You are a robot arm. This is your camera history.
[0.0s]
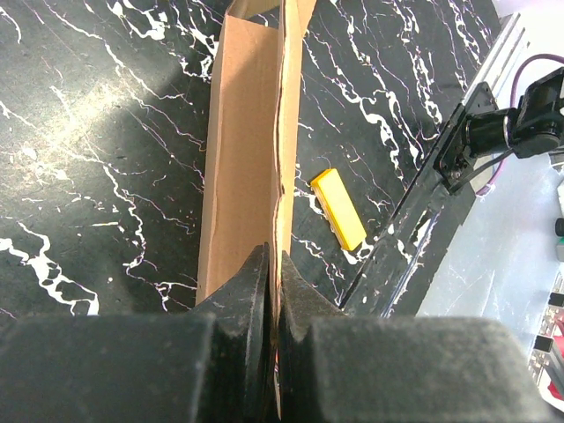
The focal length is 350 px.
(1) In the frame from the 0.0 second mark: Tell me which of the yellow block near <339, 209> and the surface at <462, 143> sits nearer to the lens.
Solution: The yellow block near <339, 209>
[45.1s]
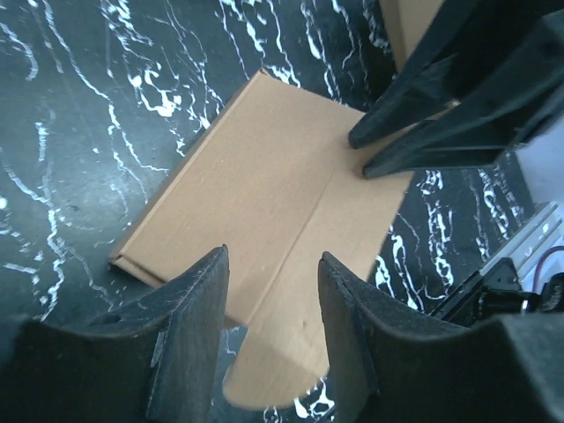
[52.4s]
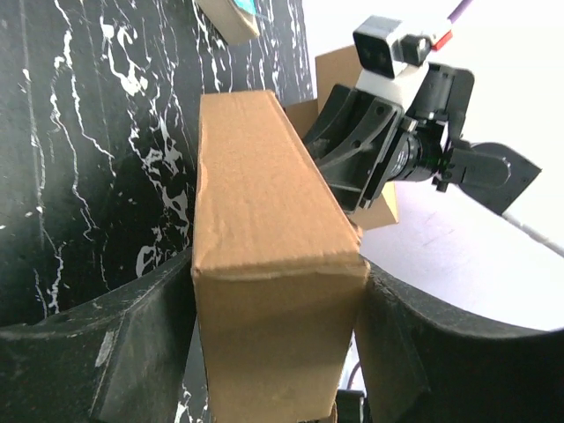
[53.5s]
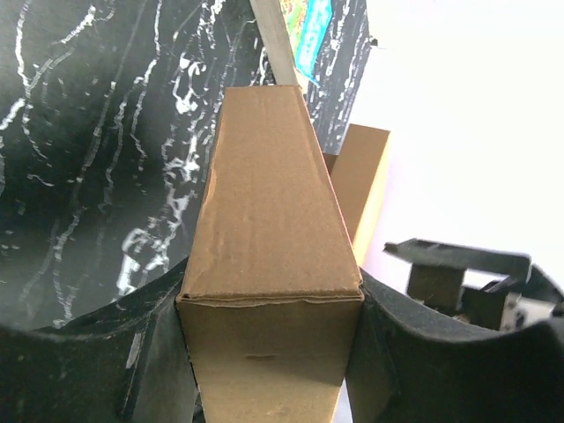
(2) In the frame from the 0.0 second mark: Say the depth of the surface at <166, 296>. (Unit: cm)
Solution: 28 centimetres
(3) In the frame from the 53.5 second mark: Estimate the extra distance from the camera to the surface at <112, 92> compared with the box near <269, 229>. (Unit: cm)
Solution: 9 centimetres
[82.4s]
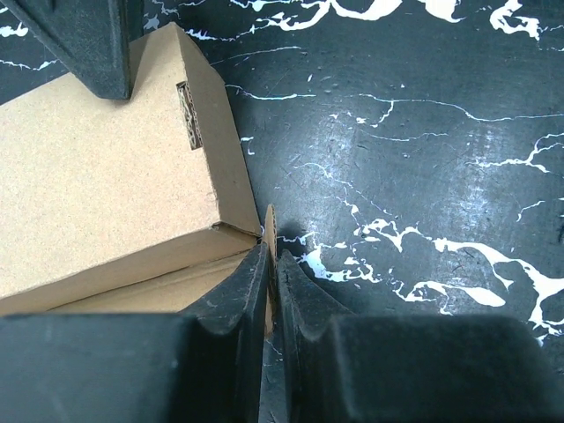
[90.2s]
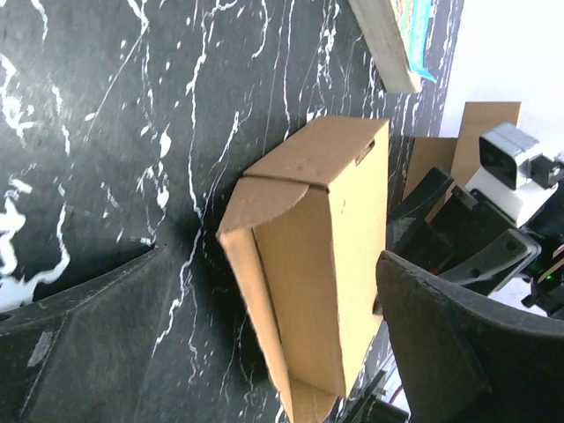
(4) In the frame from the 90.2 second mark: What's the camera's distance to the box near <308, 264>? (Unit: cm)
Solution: 19 centimetres
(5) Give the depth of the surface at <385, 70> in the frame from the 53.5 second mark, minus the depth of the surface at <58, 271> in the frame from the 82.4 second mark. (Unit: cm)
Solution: 69 centimetres
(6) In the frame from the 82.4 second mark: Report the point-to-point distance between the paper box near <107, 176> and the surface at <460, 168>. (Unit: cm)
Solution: 15 centimetres
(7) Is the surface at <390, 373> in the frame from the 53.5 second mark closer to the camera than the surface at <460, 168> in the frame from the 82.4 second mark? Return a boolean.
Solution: True
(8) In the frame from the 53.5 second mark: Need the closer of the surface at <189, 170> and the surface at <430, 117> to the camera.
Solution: The surface at <189, 170>
